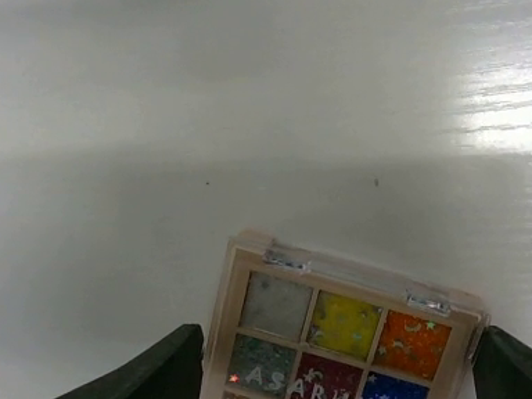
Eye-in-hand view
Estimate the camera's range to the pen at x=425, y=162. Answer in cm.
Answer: No pen in this image.
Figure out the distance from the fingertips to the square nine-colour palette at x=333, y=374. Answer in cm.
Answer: 1.1 centimeters.
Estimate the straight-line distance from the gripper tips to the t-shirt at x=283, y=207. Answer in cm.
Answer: No t-shirt in this image.
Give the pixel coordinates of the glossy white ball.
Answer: No glossy white ball in view.
